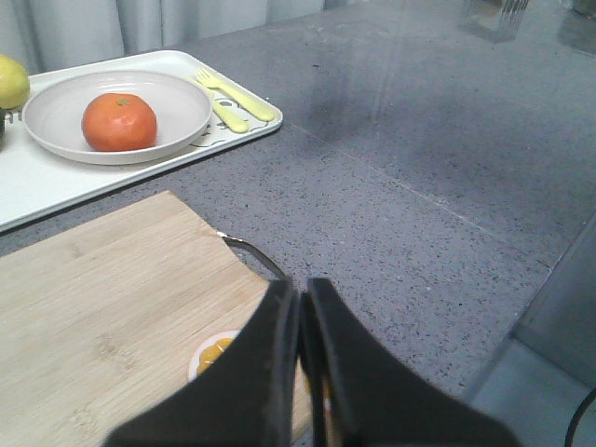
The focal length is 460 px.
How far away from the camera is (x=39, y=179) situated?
44.2 cm

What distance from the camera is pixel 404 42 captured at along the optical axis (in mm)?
866

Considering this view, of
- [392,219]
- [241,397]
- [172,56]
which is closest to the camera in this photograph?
[241,397]

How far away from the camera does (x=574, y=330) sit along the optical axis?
1.202 meters

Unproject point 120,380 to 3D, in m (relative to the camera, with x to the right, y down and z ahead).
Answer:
(-0.108, 0.108, 0.279)

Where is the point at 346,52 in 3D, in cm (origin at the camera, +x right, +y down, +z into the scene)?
(8.4, -26.1, 79.6)

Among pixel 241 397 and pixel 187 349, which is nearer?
pixel 241 397

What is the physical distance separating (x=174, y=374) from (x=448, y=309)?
0.696 ft

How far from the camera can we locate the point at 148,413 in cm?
6.3

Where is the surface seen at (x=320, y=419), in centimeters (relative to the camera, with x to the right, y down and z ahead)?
(0.4, 4.1, 8.8)

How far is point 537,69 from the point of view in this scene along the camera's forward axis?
809mm

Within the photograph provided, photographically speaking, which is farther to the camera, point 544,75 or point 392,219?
point 544,75

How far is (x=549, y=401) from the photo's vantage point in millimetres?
1227

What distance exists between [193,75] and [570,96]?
582 millimetres

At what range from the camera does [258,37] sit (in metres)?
0.816

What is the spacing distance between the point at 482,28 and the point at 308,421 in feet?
3.113

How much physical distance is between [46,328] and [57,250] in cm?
7.2

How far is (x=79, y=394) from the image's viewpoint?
0.270 metres

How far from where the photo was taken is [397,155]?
543 mm

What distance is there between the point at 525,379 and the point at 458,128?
0.981 m

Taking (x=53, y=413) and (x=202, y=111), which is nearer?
(x=53, y=413)

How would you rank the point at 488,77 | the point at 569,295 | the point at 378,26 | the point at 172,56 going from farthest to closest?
the point at 569,295 > the point at 378,26 > the point at 488,77 > the point at 172,56

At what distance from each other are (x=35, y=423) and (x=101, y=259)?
0.125 metres
